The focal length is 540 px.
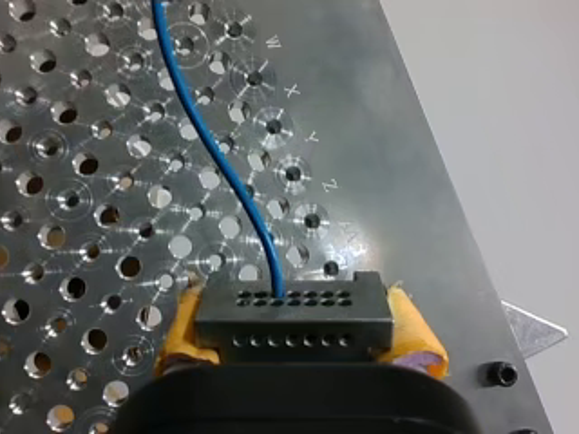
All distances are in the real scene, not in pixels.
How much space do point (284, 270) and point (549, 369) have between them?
0.432 feet

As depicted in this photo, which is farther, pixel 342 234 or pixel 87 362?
pixel 342 234

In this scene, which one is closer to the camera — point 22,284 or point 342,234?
point 22,284

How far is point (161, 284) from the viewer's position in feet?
0.653

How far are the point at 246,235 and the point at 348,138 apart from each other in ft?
0.187

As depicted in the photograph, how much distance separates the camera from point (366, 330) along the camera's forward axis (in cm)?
10.8

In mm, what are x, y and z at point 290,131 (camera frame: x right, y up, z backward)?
(0, 34, -215)

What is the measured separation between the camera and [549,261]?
0.249 meters

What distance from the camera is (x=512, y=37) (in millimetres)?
259

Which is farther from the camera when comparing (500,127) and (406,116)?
(500,127)

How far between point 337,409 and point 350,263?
14.1 cm

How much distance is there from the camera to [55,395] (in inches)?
7.40

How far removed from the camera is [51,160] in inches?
7.71

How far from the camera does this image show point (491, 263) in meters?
0.243

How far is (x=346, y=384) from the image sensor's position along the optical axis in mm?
79

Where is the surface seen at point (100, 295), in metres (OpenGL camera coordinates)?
(-0.068, -0.028, -0.194)

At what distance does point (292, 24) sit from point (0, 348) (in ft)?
0.529

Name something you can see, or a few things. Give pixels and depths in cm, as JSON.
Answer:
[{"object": "worktop", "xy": [8, 181], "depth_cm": 19.2}]
